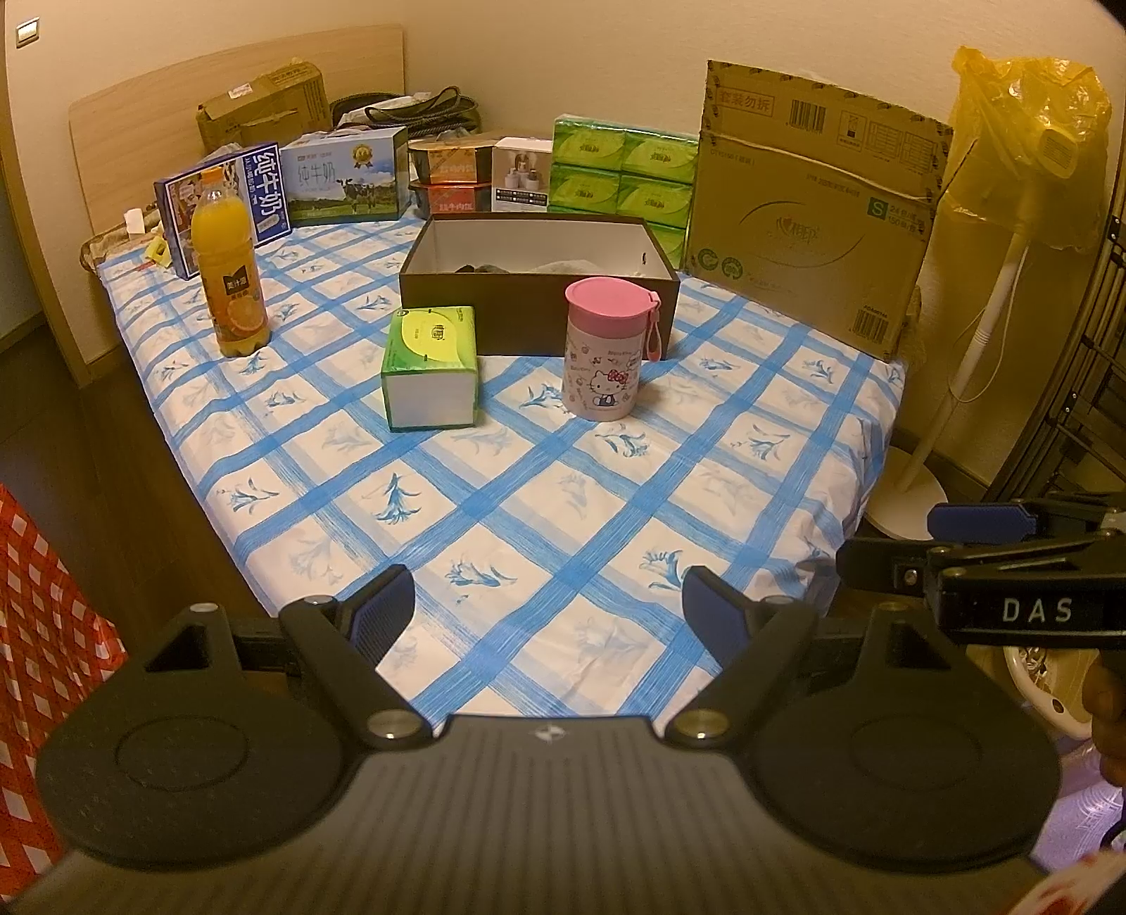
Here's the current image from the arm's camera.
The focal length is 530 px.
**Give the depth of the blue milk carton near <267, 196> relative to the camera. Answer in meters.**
0.937

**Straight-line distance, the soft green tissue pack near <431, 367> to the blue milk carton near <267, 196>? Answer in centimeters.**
80.3

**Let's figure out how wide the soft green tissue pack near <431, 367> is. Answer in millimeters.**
100

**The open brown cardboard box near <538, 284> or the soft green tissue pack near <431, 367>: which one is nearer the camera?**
soft green tissue pack

